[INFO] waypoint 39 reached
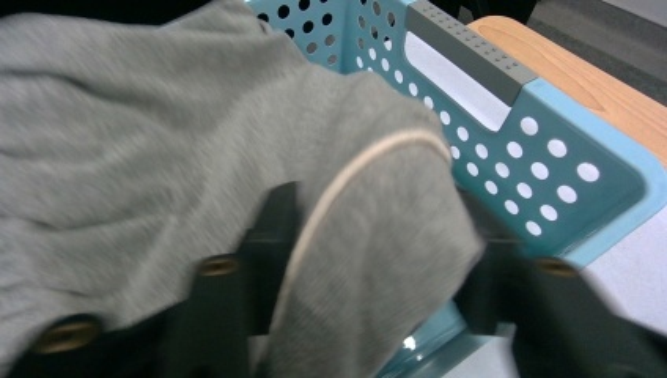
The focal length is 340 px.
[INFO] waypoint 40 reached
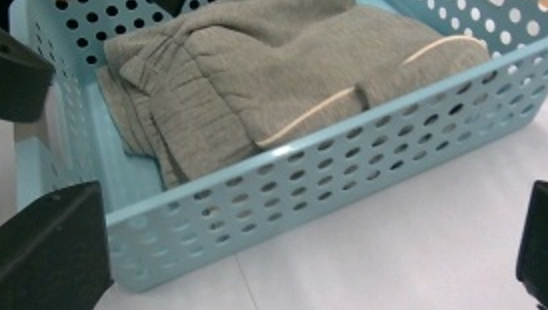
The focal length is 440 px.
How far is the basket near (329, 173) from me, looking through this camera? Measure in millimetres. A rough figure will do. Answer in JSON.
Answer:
{"estimate_mm": 216}
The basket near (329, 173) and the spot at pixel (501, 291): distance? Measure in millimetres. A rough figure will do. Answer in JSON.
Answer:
{"estimate_mm": 105}
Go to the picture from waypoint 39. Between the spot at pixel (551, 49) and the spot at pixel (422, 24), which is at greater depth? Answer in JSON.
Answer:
{"estimate": "spot at pixel (551, 49)"}
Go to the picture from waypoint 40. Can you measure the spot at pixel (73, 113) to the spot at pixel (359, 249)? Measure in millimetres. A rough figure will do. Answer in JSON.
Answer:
{"estimate_mm": 199}
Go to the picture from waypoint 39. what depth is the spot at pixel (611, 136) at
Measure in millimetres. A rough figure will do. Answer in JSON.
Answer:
{"estimate_mm": 125}
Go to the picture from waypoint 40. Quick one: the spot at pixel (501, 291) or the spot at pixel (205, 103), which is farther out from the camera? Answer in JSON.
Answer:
{"estimate": "spot at pixel (205, 103)"}
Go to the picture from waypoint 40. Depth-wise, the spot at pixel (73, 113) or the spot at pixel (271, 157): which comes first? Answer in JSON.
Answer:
{"estimate": "spot at pixel (271, 157)"}
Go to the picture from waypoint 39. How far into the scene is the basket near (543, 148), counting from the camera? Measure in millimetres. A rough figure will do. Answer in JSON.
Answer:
{"estimate_mm": 146}
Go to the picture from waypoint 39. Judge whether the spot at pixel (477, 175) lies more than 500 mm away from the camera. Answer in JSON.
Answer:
{"estimate": false}
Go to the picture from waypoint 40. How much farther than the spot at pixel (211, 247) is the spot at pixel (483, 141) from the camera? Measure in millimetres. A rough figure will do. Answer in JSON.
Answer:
{"estimate_mm": 39}
